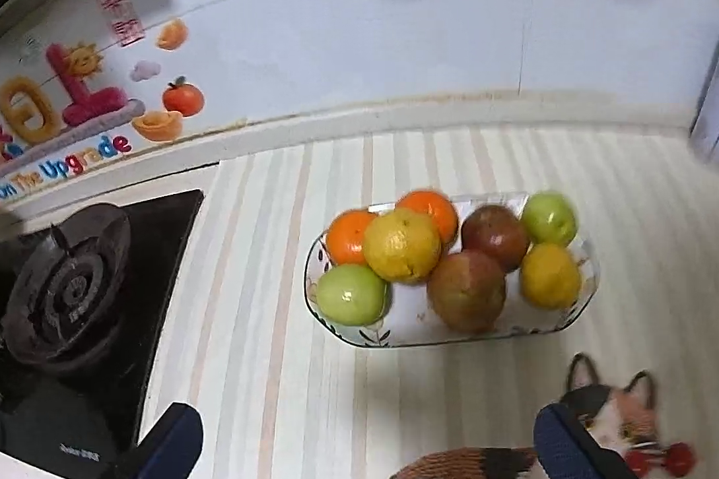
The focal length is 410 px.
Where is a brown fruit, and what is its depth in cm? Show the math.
Position in the image: (467, 284)
Edges: (466, 251), (466, 332)
Apparent size = 332 - 251 = 81 px
Actual size: about 6.5 cm
Distance = focal length * actual size / apparent size = 410 * 6.5 / 81 = 32.9 cm
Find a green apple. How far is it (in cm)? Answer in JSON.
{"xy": [548, 216], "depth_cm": 33.1}
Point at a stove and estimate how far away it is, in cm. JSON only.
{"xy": [45, 358], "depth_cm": 35.8}
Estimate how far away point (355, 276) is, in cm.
33.2
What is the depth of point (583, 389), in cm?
30.6
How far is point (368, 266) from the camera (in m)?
0.33
